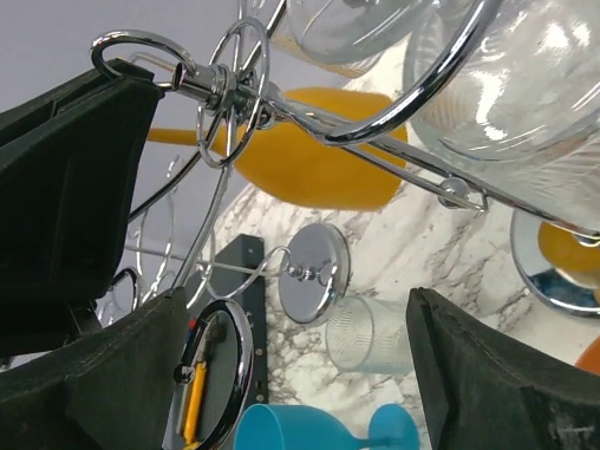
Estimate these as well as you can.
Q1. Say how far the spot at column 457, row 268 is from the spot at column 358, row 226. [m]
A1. 0.176 m

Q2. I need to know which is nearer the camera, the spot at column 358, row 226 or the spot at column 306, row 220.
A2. the spot at column 358, row 226

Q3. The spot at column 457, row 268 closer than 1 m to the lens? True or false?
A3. true

